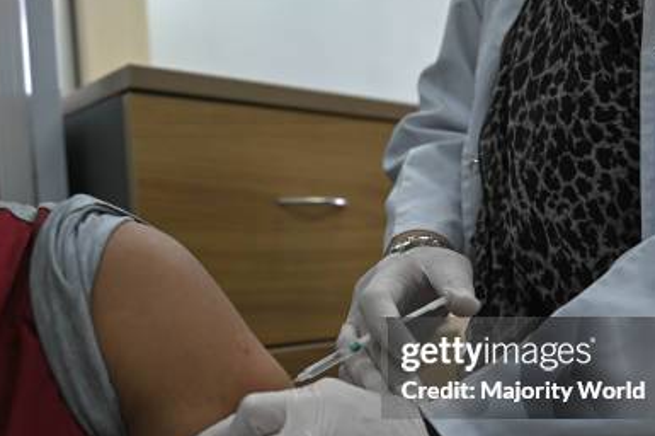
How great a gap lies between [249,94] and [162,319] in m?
0.80

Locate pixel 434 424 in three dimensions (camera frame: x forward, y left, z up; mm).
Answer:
(674, -97, -188)

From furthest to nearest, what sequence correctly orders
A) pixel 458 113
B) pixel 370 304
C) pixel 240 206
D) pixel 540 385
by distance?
pixel 240 206, pixel 458 113, pixel 370 304, pixel 540 385

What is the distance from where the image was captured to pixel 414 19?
8.95ft

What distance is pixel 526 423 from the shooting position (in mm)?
652

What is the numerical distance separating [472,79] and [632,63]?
0.37 meters

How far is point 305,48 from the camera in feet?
7.79

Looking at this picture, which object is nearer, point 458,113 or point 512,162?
point 512,162

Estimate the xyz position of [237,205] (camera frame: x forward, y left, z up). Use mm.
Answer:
(1386, 169, 24)

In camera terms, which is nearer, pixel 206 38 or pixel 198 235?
pixel 198 235

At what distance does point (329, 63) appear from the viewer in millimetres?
2448

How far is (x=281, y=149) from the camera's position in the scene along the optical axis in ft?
4.77

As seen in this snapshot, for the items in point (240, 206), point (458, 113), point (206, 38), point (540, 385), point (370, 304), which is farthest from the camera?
point (206, 38)

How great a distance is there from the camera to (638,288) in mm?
633

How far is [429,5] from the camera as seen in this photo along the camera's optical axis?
2795 millimetres

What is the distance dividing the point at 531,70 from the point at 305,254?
0.72 meters

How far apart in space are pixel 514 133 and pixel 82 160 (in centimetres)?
87

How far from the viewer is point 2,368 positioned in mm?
615

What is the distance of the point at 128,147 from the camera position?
49.9 inches

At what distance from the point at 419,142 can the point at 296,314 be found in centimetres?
47

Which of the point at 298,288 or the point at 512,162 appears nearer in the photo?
the point at 512,162

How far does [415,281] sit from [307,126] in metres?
0.67

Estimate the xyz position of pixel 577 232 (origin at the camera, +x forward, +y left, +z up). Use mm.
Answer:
(790, -260, -16)
